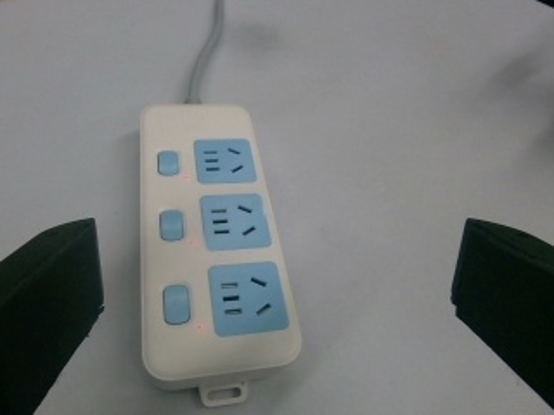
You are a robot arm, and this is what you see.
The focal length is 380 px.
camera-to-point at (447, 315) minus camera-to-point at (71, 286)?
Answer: 15.2 cm
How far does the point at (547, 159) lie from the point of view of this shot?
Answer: 32.7 cm
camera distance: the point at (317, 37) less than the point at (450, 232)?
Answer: no
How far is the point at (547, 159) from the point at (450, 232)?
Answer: 13.6 cm
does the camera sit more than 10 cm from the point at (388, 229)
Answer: yes
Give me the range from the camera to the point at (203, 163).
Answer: 21.4 cm
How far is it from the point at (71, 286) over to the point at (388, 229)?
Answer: 21.3 cm
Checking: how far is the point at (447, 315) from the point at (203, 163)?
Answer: 16.6 cm
